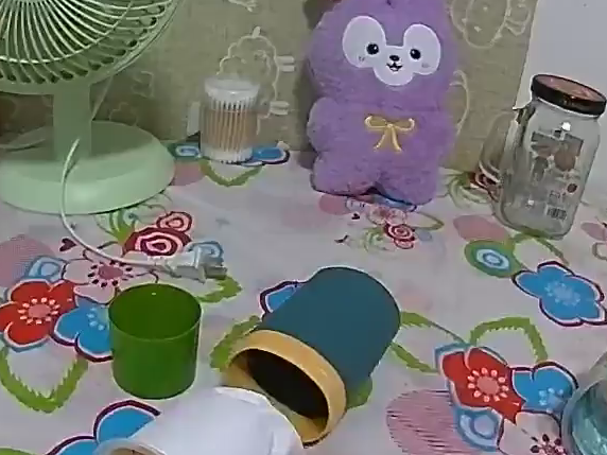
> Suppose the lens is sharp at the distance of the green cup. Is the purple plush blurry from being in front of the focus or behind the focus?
behind the focus
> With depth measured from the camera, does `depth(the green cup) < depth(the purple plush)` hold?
yes
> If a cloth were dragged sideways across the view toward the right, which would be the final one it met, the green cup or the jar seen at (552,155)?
the jar
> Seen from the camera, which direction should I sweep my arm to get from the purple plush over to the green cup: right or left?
left
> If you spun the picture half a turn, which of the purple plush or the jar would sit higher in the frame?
the jar
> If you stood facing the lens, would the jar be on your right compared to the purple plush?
no
